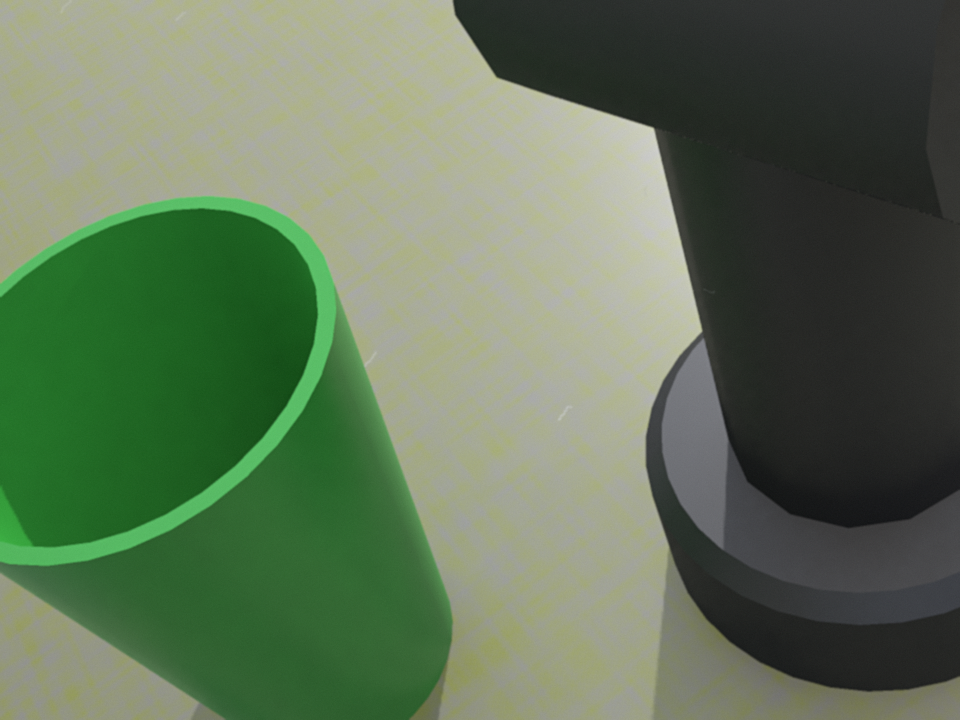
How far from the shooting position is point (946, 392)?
0.690 ft

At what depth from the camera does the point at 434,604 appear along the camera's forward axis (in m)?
0.27

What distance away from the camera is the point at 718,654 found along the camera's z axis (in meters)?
0.27

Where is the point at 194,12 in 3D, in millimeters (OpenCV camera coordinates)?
(-101, -123, 469)

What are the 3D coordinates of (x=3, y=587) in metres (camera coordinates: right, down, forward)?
(-0.118, 0.056, 0.328)

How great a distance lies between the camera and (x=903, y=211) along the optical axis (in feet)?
0.58

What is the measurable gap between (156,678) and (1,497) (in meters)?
0.08

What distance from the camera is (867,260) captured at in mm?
182

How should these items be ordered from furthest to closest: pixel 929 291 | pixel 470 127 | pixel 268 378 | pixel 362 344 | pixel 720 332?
pixel 470 127 > pixel 362 344 > pixel 268 378 > pixel 720 332 > pixel 929 291

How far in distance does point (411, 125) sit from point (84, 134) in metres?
0.12

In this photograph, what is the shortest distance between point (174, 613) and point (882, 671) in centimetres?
12.6

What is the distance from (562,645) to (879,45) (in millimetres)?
170

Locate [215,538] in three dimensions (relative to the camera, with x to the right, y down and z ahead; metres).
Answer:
(-0.039, 0.027, 0.198)

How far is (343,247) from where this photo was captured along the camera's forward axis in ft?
1.22

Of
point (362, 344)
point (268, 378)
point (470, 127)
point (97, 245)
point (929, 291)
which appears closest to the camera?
point (929, 291)

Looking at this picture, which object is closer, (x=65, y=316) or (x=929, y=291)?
(x=929, y=291)

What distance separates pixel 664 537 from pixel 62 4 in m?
0.34

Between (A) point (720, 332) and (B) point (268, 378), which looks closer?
(A) point (720, 332)

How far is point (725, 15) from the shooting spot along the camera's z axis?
145 mm

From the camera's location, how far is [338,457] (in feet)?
0.70

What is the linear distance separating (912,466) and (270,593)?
0.355ft

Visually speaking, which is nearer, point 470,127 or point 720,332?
point 720,332

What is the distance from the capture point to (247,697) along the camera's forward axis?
242mm
